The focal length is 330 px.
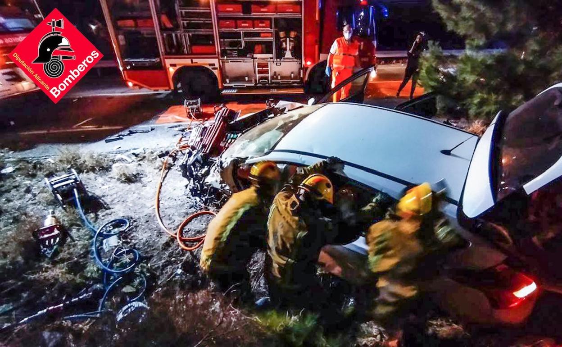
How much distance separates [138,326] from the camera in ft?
9.45

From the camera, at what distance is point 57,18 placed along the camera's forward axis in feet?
30.4

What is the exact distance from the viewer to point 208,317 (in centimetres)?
293

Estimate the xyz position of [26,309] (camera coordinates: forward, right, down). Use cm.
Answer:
(315, -244, 131)

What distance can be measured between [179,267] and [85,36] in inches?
483

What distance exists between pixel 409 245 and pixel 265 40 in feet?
21.2

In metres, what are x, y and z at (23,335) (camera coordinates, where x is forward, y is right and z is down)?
(2.89, -2.27, 1.42)

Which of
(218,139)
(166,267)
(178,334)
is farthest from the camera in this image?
(218,139)

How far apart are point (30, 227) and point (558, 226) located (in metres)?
5.14

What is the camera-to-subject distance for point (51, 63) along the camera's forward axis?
7.99 m

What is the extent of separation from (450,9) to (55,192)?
6.32 m

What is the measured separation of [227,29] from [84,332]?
635cm

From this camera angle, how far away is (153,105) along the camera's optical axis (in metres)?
7.98

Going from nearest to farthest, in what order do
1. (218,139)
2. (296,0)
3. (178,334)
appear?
(178,334) → (218,139) → (296,0)

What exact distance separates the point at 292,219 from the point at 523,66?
451 cm

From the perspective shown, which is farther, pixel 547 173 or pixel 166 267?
pixel 166 267

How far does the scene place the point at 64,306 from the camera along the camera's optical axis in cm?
311

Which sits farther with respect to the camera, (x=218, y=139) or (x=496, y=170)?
(x=218, y=139)

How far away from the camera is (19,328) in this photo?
2.94 metres

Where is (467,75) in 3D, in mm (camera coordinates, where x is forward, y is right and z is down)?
(5109, 2899, -1525)

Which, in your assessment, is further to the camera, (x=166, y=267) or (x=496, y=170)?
(x=166, y=267)

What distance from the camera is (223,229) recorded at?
2609 millimetres

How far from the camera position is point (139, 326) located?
9.43 feet
